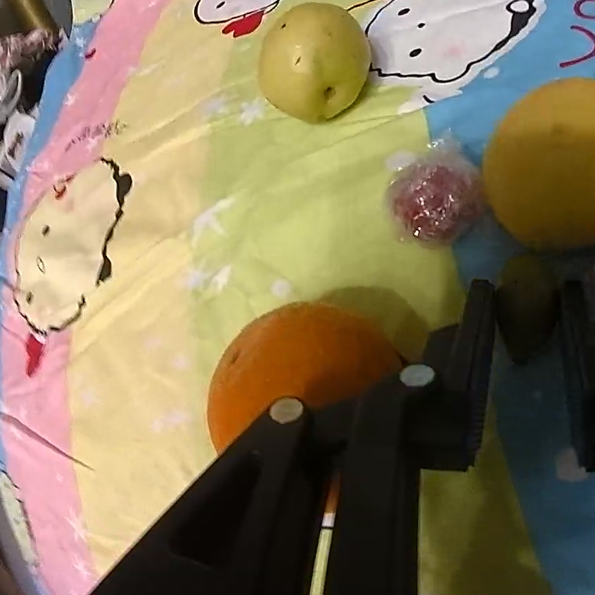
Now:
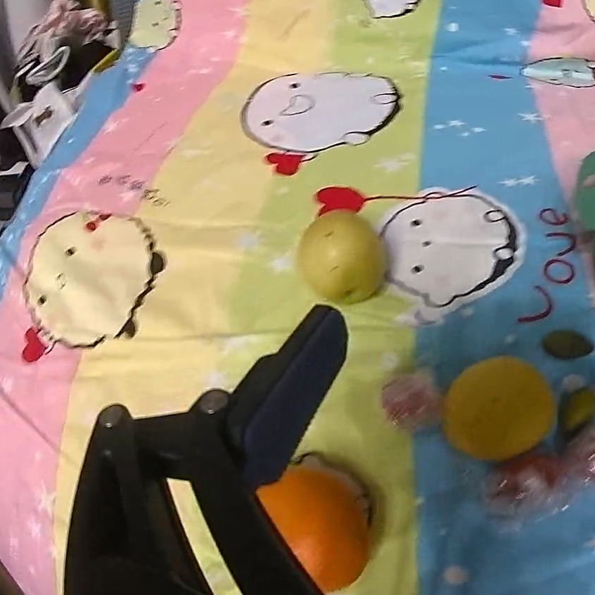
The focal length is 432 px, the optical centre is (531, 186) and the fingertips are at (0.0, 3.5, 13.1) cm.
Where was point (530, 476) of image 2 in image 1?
out of view
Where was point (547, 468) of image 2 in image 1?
out of view
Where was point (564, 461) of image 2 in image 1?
out of view
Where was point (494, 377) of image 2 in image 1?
[548, 102]
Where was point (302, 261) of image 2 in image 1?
[263, 82]
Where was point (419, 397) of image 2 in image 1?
[444, 176]
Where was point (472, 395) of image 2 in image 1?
[521, 136]
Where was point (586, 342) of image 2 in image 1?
out of view
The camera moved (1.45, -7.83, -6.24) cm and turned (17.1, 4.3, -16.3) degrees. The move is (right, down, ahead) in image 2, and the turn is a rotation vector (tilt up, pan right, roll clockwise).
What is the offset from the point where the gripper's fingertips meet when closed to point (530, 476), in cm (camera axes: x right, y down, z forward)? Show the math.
In image 1: out of view, so can't triangulate
Depth ≈ 16.2 cm
Right of the camera ≈ -0.1 cm
Down from the camera ≈ 13.0 cm
From the fingertips = (right, down, depth) - fingertips = (-0.1, 13.0, 16.2) - (0.0, 3.5, 13.1) = (-0.1, 9.5, 3.1) cm
Would the fingertips close on that exact spot? no
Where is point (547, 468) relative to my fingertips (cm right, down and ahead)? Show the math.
In image 1: out of view, so can't triangulate
Depth ≈ 17.4 cm
Right of the camera ≈ 0.8 cm
Down from the camera ≈ 13.5 cm
From the fingertips = (right, down, depth) - fingertips = (0.8, 13.5, 17.4) - (0.0, 3.5, 13.1) = (0.8, 10.0, 4.3) cm
Would the fingertips close on that exact spot? no
